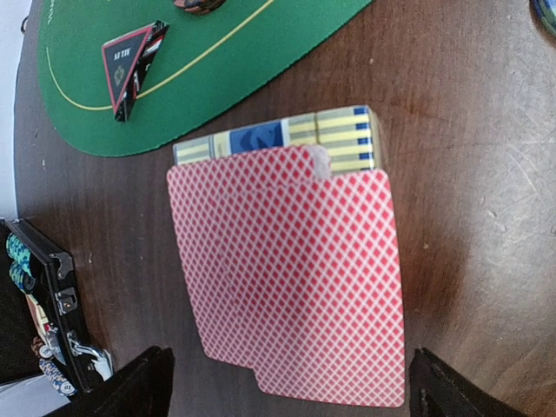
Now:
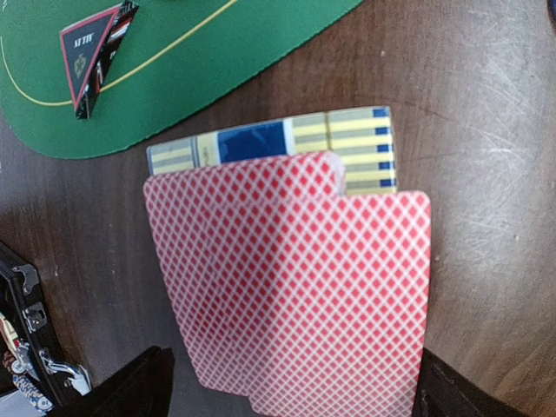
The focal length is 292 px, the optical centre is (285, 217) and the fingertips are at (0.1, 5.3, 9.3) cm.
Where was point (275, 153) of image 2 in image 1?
[272, 146]
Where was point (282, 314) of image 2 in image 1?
[276, 287]
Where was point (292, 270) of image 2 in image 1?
[281, 246]
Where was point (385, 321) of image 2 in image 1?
[363, 291]
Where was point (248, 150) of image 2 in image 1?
[253, 146]
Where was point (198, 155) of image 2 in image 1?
[214, 150]
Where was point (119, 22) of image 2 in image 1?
[152, 38]
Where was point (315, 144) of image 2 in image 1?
[306, 139]
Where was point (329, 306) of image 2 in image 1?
[314, 278]
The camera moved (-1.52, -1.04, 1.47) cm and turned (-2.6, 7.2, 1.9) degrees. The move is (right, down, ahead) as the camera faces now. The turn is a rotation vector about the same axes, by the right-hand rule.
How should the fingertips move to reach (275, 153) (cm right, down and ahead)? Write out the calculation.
Match in image 1: (272, 146)
Lens distortion: small
With the camera's turn undone = (272, 146) rotated by (2.6, -7.2, -1.9) degrees = (232, 132)
Disparity in x = 232 − 275 = -43 px
Pixels from centre = 232 − 285 = -53 px
Depth = (focal length × move right − pixels from centre × move ahead) / disparity = (292 × (-1.52) − (-53) × 1.47) / (-43) = (-443.84 − (-77.91)) / (-43) = -365.93 / (-43) = 8.5 cm
Right of the camera = (x − centre x) × depth / focal length = (275 − 285) × 8.5 / 292 = -0.3 cm
Down from the camera = (y − centre y) × depth / focal length = (153 − 217) × 8.5 / 292 = -1.9 cm
From the fingertips = (right, down, depth) − fingertips = (-0.3, -1.9, 8.5) − (0.1, 5.3, 9.3) = (-0.4, -7.2, -0.8) cm
Between the fingers? no
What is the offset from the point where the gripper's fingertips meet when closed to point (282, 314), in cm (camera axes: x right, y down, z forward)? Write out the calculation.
Match in image 1: (276, 287)
Lens distortion: small
With the camera's turn undone = (276, 287) rotated by (2.6, -7.2, -1.9) degrees = (241, 275)
Disparity in x = 241 − 282 = -41 px
Pixels from centre = 241 − 285 = -44 px
Depth = (focal length × move right − pixels from centre × move ahead) / disparity = (292 × (-1.52) − (-44) × 1.47) / (-41) = (-443.84 − (-64.68)) / (-41) = -379.16 / (-41) = 9.2 cm
Right of the camera = (x − centre x) × depth / focal length = (282 − 285) × 9.2 / 292 = -0.1 cm
Down from the camera = (y − centre y) × depth / focal length = (314 − 217) × 9.2 / 292 = 3.1 cm
From the fingertips = (right, down, depth) − fingertips = (-0.1, 3.1, 9.2) − (0.1, 5.3, 9.3) = (-0.2, -2.2, -0.1) cm
Between the fingers? no
